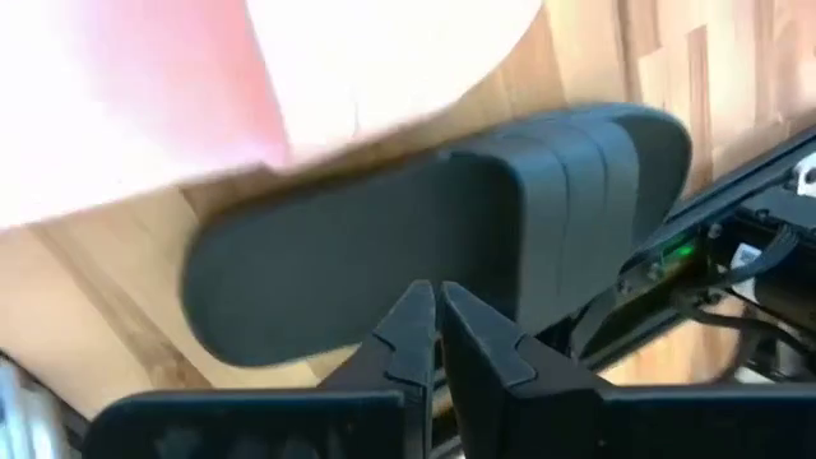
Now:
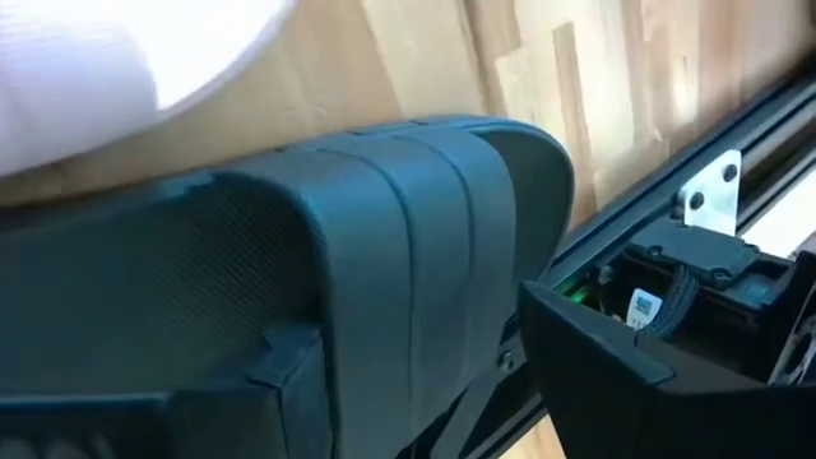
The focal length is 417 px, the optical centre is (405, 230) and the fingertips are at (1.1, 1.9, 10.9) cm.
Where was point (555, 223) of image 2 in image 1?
[671, 189]
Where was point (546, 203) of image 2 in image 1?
[665, 173]
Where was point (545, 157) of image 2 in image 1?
[667, 136]
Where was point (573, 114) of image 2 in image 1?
[698, 100]
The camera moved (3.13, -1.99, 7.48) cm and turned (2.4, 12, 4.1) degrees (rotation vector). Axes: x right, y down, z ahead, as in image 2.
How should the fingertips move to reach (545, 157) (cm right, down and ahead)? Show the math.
Match in image 1: (667, 136)
Lens distortion: small
Without the rotation = (667, 136) rotated by (-2.4, -12, -4.1) degrees = (551, 149)
Disparity in y = 149 - 157 = -8 px, too small to triangulate
Depth ≈ 16.0 cm
Right of the camera = (x - centre x) × depth / focal length = (545 - 405) × 16.0 / 417 = 5.4 cm
Down from the camera = (y - centre y) × depth / focal length = (157 - 230) × 16.0 / 417 = -2.8 cm
Offset = (right, down, depth) - fingertips = (5.4, -2.8, 16.0) - (1.1, 1.9, 10.9) = (4.3, -4.7, 5.1) cm
Between the fingers? no
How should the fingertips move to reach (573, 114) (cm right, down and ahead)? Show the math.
Match in image 1: (698, 100)
Lens distortion: small
Without the rotation = (698, 100) rotated by (-2.4, -12, -4.1) degrees = (572, 117)
Disparity in y = 117 - 114 = 3 px, too small to triangulate
Depth ≈ 18.3 cm
Right of the camera = (x - centre x) × depth / focal length = (573 - 405) × 18.3 / 417 = 7.4 cm
Down from the camera = (y - centre y) × depth / focal length = (114 - 230) × 18.3 / 417 = -5.1 cm
Offset = (right, down, depth) - fingertips = (7.4, -5.1, 18.3) - (1.1, 1.9, 10.9) = (6.3, -7.0, 7.4) cm
Between the fingers? no
